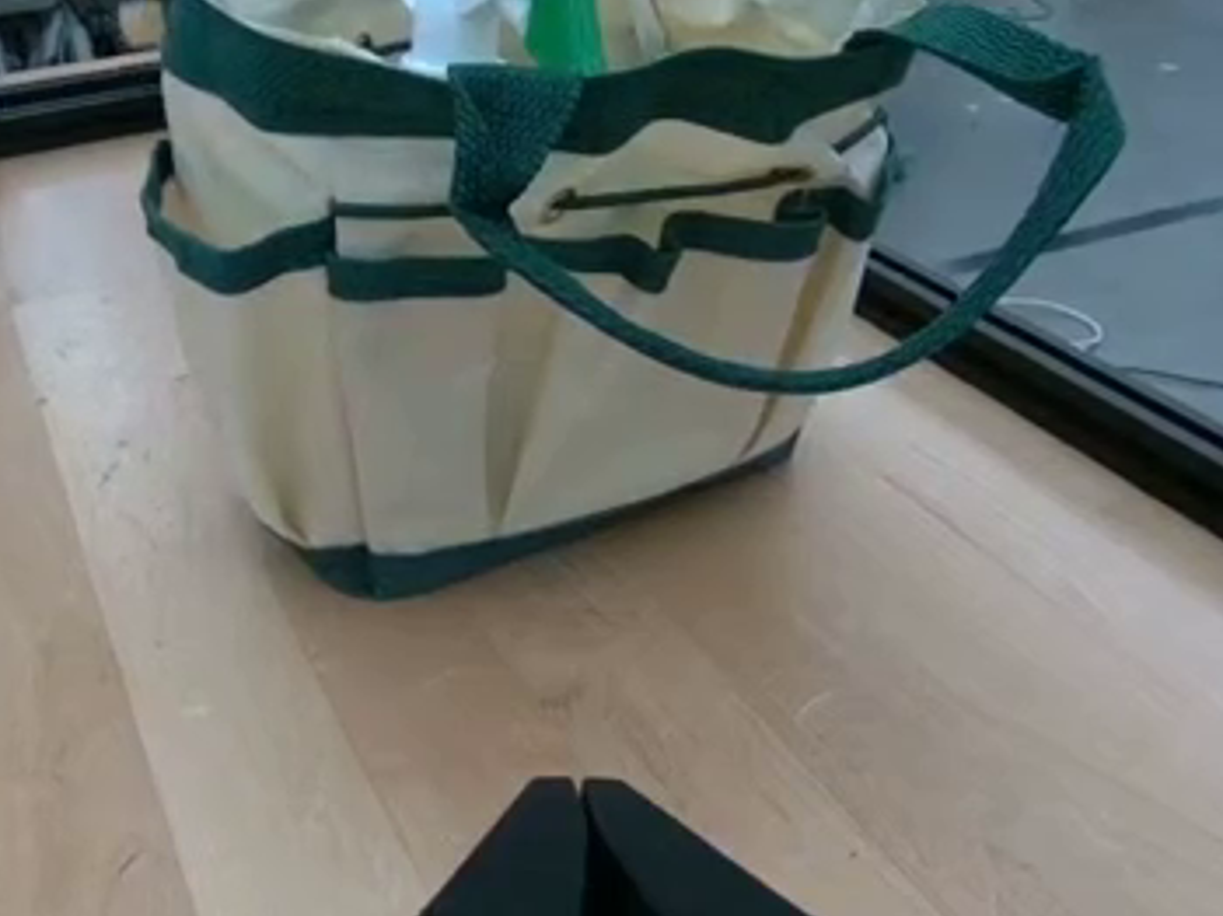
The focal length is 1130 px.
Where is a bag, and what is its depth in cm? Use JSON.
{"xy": [518, 260], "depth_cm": 21.6}
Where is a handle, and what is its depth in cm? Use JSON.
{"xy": [511, 103], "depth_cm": 21.0}
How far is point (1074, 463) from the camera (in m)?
0.355
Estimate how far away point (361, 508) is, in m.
0.290
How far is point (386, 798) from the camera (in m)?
0.262
